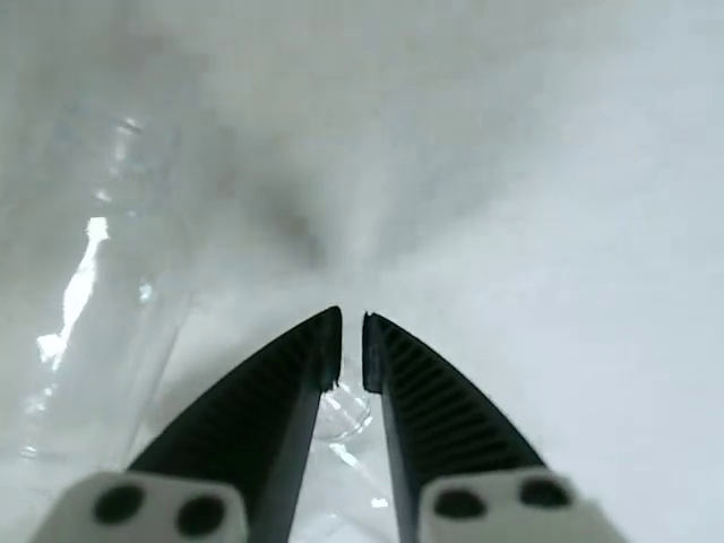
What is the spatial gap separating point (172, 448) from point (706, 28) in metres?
0.152

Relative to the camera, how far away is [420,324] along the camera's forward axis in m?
0.143

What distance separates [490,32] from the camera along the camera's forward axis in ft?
0.373

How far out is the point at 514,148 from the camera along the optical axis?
126 millimetres

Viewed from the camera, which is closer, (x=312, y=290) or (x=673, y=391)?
(x=312, y=290)

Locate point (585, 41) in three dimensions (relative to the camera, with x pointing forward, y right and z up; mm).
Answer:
(119, 49, 54)

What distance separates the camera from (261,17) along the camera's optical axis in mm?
102

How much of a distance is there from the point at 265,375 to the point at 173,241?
38mm

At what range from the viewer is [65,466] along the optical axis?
0.136 m

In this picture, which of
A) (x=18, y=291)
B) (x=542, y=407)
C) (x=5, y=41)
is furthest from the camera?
(x=542, y=407)

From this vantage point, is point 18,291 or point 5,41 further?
point 18,291

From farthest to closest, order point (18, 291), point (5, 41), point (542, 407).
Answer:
point (542, 407) > point (18, 291) > point (5, 41)

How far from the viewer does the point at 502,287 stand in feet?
0.472

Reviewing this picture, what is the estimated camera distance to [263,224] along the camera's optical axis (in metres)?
0.120

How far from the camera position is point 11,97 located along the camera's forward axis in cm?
9.9

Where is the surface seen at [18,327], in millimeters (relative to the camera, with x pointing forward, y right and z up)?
(118, -82, -13)

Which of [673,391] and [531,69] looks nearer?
[531,69]

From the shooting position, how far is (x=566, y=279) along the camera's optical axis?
5.83 inches

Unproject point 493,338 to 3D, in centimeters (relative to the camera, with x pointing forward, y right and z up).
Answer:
(15.1, 3.6, -2.0)

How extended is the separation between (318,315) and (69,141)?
0.065 m

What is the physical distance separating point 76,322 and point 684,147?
162 mm

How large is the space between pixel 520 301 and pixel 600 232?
0.029 meters

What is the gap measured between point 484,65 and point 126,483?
0.108 meters
